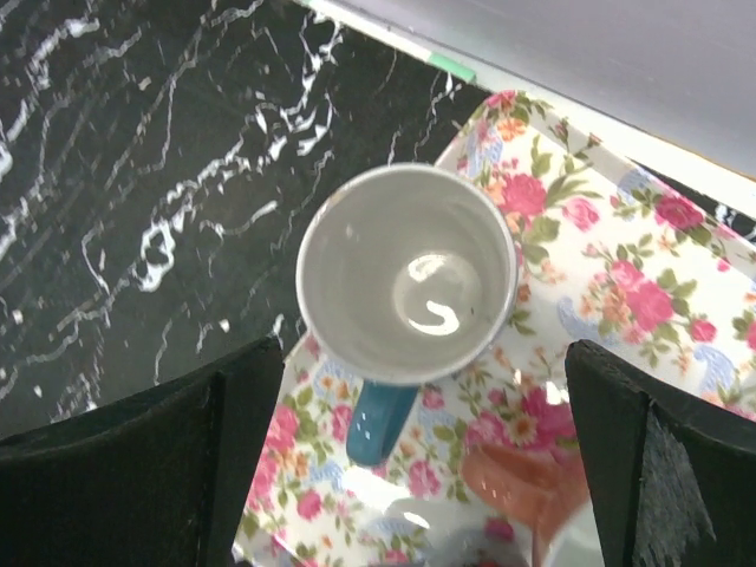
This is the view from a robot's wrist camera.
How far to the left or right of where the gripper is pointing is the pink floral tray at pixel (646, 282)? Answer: Right by 4.6 inches
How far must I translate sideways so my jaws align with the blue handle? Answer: Left by 0.7 inches
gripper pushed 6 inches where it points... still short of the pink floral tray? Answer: No
